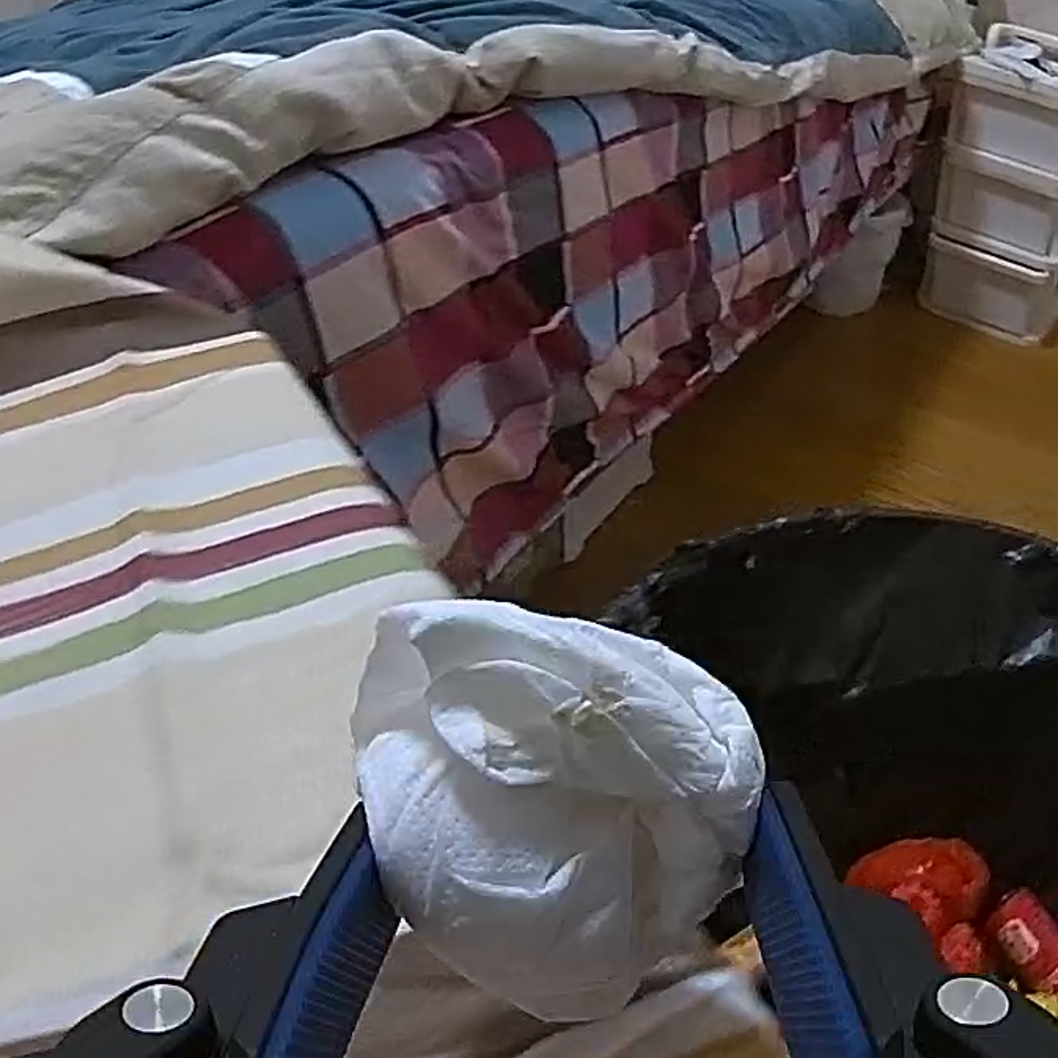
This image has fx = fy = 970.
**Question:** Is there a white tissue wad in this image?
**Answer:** yes

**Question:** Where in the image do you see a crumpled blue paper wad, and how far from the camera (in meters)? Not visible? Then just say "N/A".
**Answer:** N/A

